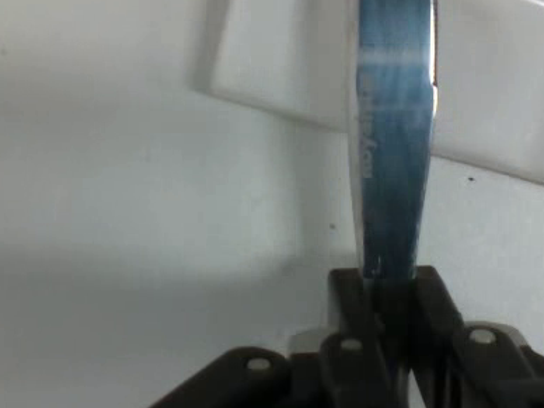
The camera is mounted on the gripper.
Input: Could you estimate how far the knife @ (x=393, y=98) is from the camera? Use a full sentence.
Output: The range from the camera to the knife @ (x=393, y=98) is 17.5 centimetres.
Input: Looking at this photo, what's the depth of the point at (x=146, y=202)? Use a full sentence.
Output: The z-distance from the camera to the point at (x=146, y=202) is 22.6 centimetres.
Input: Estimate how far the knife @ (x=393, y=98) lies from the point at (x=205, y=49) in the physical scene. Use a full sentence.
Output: The vector from the point at (x=205, y=49) to the knife @ (x=393, y=98) has a length of 6.7 centimetres.
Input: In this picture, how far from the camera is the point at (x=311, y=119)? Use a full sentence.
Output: Seen from the camera, the point at (x=311, y=119) lies at a depth of 21.6 centimetres.
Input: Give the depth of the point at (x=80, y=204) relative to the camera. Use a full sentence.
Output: The camera is separated from the point at (x=80, y=204) by 22.6 centimetres.
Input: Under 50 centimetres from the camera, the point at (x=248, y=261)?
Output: Yes.
